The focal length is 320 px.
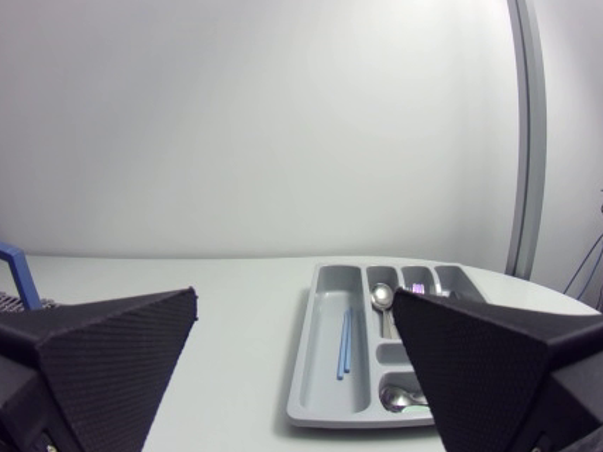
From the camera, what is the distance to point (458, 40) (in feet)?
2.301

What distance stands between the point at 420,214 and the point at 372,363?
578 mm

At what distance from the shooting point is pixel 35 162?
70.1 cm

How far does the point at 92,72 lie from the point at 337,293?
2.729 feet

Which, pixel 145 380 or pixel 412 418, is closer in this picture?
pixel 145 380

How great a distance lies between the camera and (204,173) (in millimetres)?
758

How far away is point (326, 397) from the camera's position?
1.089 ft

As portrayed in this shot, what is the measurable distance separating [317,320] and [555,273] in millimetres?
1001

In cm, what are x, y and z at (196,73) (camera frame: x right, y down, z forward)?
(-25.6, -36.9, 68.9)

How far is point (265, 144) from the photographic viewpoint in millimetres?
750

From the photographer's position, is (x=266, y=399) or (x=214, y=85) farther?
(x=214, y=85)

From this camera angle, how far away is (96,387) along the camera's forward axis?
53mm

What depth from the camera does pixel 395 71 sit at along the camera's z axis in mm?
720

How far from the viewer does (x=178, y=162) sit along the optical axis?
0.745 m

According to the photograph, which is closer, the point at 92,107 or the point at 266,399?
the point at 266,399

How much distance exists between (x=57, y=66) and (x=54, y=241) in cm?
52.6

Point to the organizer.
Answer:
[319, 372]

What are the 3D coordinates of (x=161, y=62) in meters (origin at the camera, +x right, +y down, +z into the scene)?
(-0.351, -0.407, 0.672)
